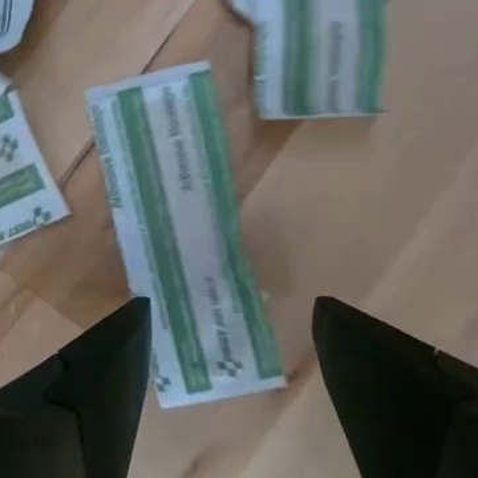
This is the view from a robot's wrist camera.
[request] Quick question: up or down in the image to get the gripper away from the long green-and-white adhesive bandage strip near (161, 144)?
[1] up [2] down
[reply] [2]
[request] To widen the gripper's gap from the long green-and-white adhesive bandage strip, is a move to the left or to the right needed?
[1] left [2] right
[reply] [2]
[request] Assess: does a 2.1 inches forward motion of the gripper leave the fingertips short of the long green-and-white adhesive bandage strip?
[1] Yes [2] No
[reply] [2]
